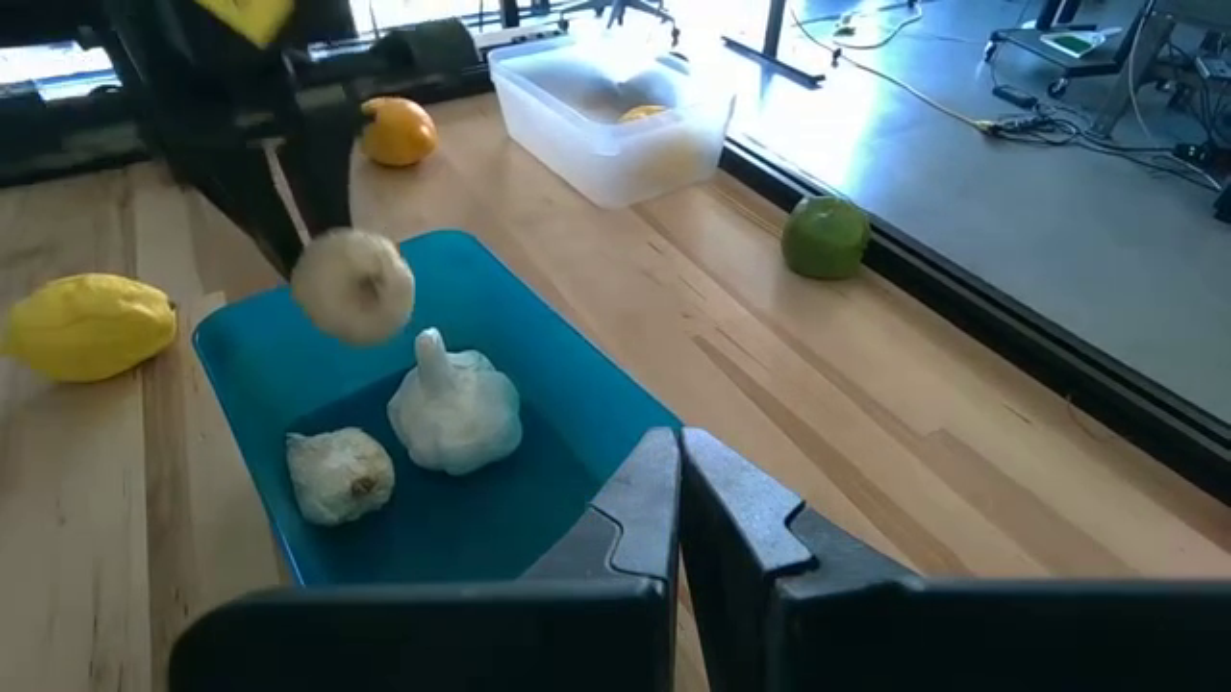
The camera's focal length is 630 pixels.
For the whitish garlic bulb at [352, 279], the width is 0.04 m.
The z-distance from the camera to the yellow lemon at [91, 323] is 0.30 m.
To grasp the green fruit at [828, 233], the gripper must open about 0.05 m.
